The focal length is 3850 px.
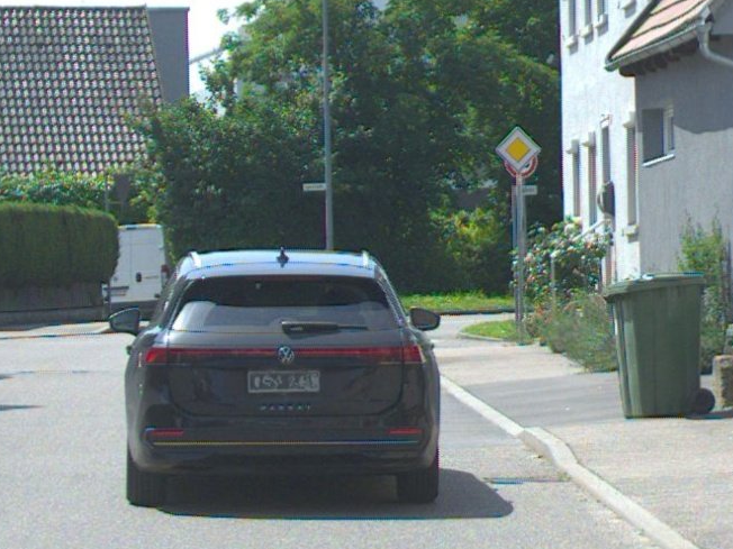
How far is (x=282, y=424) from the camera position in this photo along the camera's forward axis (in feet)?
67.6

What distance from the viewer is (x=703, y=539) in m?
18.9

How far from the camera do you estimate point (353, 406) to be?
20.9m

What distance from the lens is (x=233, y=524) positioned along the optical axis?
2055 cm

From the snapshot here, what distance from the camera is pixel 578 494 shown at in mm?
22700

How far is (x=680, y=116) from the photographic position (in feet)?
139

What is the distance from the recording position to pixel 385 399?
68.7 ft

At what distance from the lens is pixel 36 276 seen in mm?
71986
